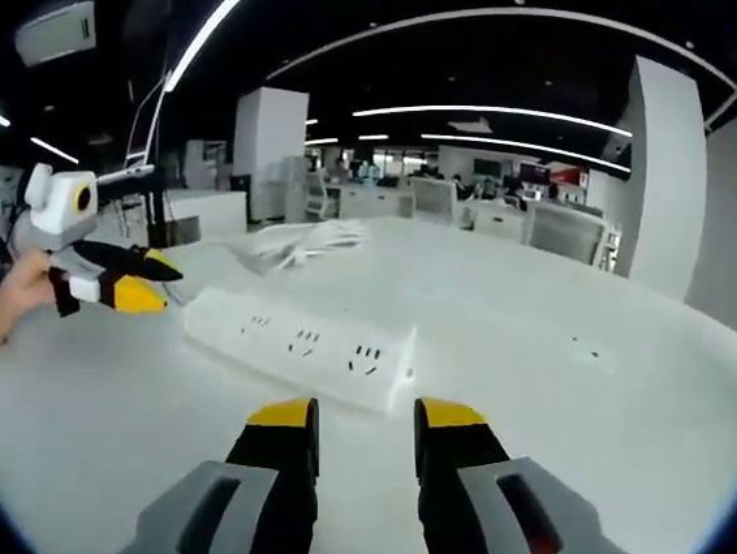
**Question:** Of the power strip @ [302, 346] and the spot at [422, 171], which one is farther from the camera? Use a full sentence.
**Answer:** Of the spot at [422, 171] and the power strip @ [302, 346], the one sitting further away is the spot at [422, 171].

**Question:** Kindly provide the distance between the spot at [201, 486] and the power strip @ [302, 346]. Measure in inches. Use a full sentence.
**Answer:** The vector from the spot at [201, 486] to the power strip @ [302, 346] has a length of 5.4 in.

**Question:** The spot at [224, 357] vs the spot at [201, 486], which is nearer the lens? Use a full sentence.
**Answer:** In this photo, of the spot at [224, 357] and the spot at [201, 486], the one closer to the camera is the spot at [201, 486].

**Question:** Am I right that the spot at [378, 400] is closer to the camera than the spot at [430, 344], or not? Write 1 for yes and 0 for no.
**Answer:** 1

